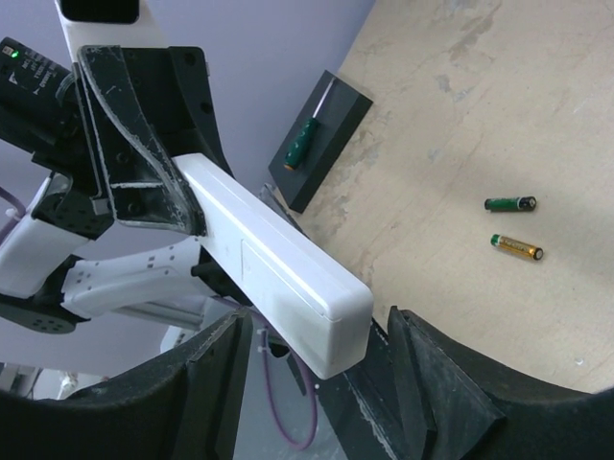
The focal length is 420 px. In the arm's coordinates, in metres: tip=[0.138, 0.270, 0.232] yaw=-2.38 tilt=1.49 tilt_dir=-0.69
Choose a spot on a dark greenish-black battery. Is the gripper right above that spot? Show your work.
Dark greenish-black battery: at (509, 203)
Spot straight below the gripper: (319, 309)
Offset right in the image ≈ -0.011 m (as if seen from straight overhead; perspective puts the point's pixel right of the landing spot)
Offset up in the image ≈ 0.157 m
Image right, in the arm's axes = (cos(yaw), sin(yaw)) = (cos(-2.38), sin(-2.38)) = (-0.724, -0.690)
Image up, in the arm's axes = (-sin(yaw), cos(yaw)) = (0.690, -0.724)
Move = offset right × image right + offset up × image up = -0.011 × (-0.724, -0.690) + 0.157 × (0.690, -0.724) = (0.116, -0.106) m
Goal = tip + move = (0.138, 0.270) + (0.116, -0.106) = (0.254, 0.164) m
Distance to move = √(0.116² + (-0.106)²) = 0.157 m
Lined up (within 0.02 m)? 0.157 ≥ 0.02, so no
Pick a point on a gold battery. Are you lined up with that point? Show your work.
Gold battery: at (518, 247)
Spot straight below the gripper: (319, 309)
Offset right in the image ≈ -0.016 m (as if seen from straight overhead; perspective puts the point's pixel right of the landing spot)
Offset up in the image ≈ 0.116 m
Image right, in the arm's axes = (cos(yaw), sin(yaw)) = (cos(-2.38), sin(-2.38)) = (-0.724, -0.690)
Image up, in the arm's axes = (-sin(yaw), cos(yaw)) = (0.690, -0.724)
Move = offset right × image right + offset up × image up = -0.016 × (-0.724, -0.690) + 0.116 × (0.690, -0.724) = (0.092, -0.073) m
Goal = tip + move = (0.138, 0.270) + (0.092, -0.073) = (0.230, 0.197) m
Distance to move = √(0.092² + (-0.073)²) = 0.117 m
Lined up (within 0.02 m)? 0.117 ≥ 0.02, so no
